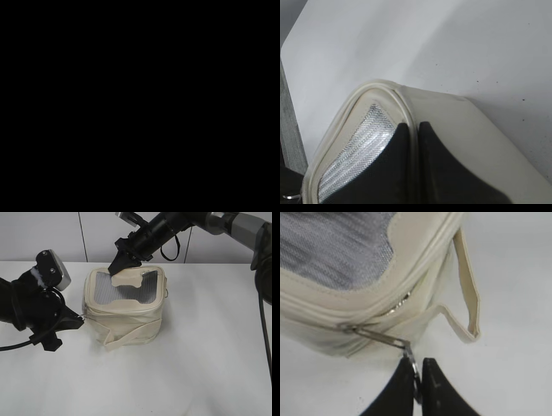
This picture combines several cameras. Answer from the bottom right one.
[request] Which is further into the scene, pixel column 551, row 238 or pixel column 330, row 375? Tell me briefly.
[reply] Pixel column 551, row 238, I'd say.
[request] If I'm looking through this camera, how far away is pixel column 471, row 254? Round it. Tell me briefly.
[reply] 29 cm or so.
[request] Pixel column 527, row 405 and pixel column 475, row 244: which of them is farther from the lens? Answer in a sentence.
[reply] Pixel column 475, row 244 is deeper.
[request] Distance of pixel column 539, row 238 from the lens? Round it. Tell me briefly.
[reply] 29 cm or so.
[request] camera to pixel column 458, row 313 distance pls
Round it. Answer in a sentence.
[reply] I'd say 26 cm.
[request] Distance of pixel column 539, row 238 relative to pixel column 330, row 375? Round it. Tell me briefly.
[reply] ~28 cm
